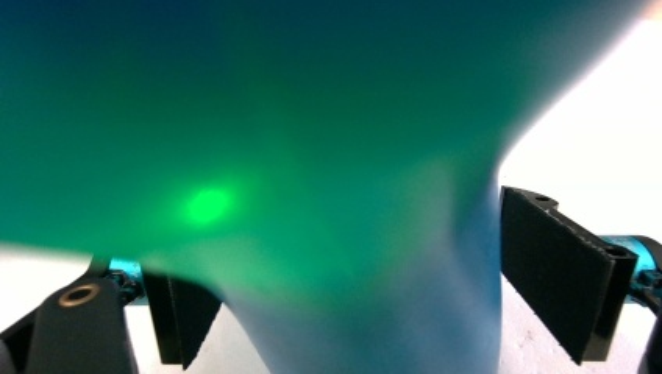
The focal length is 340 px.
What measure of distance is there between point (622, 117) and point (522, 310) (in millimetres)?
139

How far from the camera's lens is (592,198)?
16.2 cm

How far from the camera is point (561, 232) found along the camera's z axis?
0.241ft

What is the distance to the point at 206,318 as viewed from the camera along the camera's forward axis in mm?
83

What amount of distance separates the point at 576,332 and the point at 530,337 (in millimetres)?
69

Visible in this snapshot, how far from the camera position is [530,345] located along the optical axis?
0.415 feet

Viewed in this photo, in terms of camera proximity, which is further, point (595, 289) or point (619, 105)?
point (619, 105)

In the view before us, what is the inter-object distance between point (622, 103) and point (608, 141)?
0.121 feet

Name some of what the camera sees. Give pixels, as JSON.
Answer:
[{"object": "bottle", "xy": [328, 194]}]

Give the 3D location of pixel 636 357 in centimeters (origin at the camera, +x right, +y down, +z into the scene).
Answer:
(10.6, 5.9, 11.7)

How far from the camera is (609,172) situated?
0.557ft

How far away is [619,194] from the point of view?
0.161 meters

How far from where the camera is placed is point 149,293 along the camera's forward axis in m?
0.069

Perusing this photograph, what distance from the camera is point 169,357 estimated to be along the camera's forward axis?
7.2 centimetres

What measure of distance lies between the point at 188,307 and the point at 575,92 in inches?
9.88

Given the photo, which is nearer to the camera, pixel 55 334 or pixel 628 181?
pixel 55 334

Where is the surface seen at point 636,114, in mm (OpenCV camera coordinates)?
(174, -41, 191)

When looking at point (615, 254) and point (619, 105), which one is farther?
point (619, 105)
